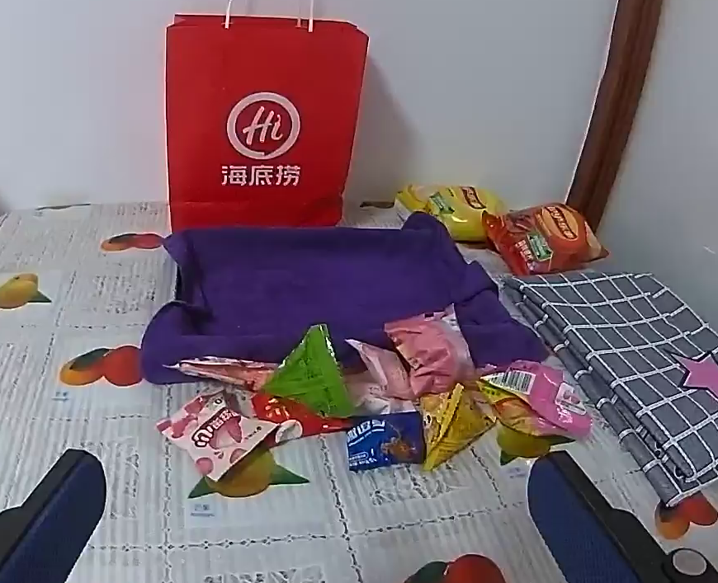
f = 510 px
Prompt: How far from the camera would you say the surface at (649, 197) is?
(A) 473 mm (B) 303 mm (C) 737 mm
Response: (C)

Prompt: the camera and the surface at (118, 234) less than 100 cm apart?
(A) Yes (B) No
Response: (A)

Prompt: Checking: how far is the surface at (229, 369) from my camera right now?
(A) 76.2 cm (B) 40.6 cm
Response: (B)

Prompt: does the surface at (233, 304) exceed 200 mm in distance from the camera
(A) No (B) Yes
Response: (B)

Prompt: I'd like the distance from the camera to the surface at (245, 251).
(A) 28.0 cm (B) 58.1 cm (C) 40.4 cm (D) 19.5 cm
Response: (B)

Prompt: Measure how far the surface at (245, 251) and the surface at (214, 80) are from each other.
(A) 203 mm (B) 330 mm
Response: (A)

